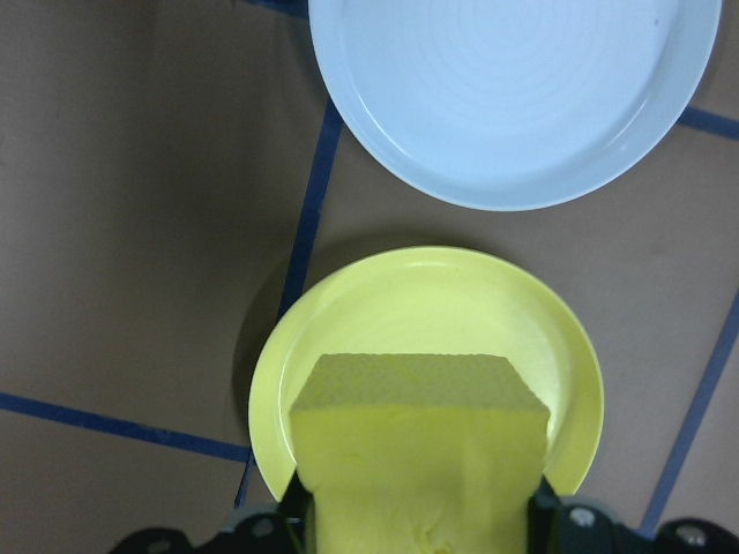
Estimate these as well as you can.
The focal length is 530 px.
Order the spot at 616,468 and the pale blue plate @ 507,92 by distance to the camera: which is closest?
pale blue plate @ 507,92
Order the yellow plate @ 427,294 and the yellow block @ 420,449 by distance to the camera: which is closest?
yellow block
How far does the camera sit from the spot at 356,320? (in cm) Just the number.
29.9
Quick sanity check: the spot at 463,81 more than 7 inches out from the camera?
yes
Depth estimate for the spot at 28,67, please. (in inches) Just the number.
10.5
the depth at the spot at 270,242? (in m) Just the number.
0.290
